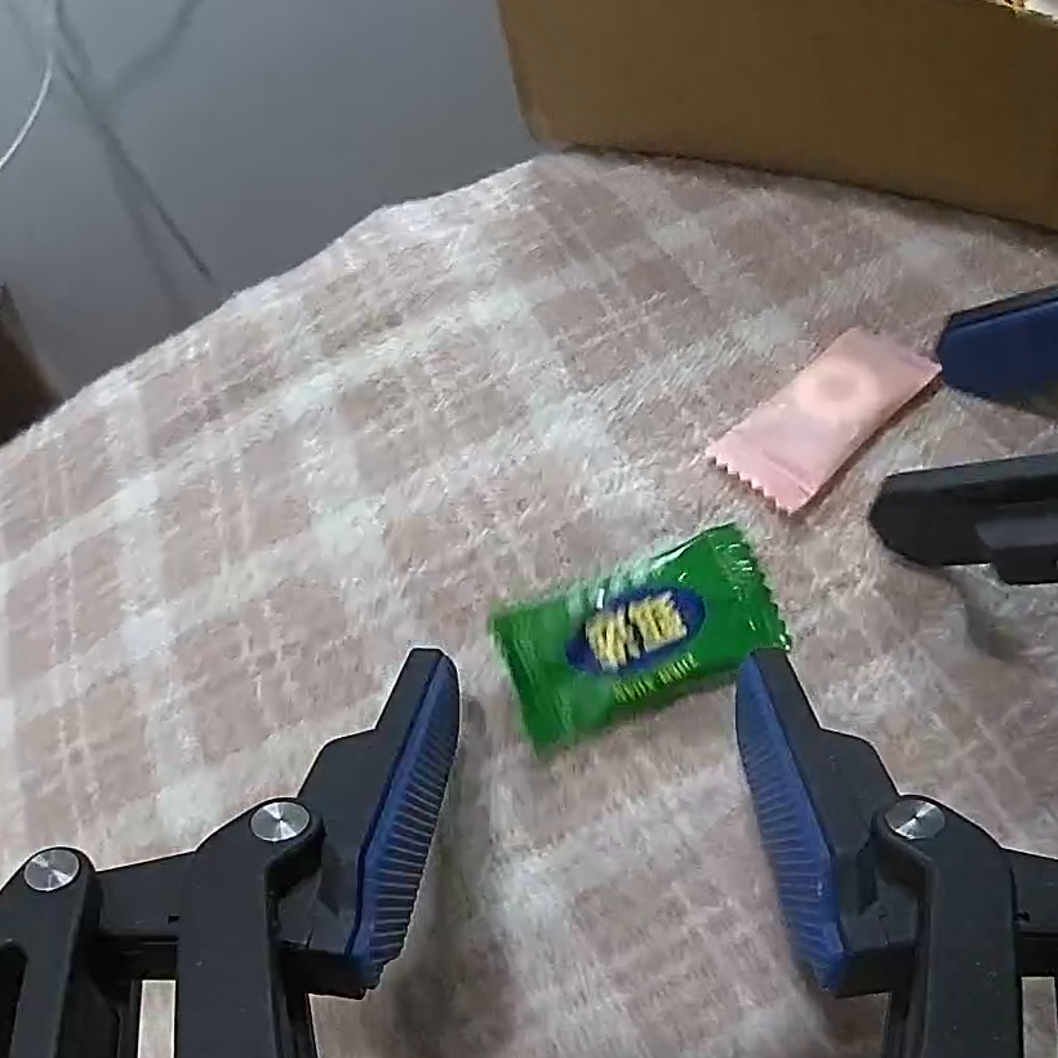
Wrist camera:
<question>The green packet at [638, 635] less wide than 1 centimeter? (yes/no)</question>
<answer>No</answer>
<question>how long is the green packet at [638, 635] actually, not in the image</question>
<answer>4.5 centimeters</answer>
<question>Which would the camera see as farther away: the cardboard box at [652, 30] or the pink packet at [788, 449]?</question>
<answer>The cardboard box</answer>
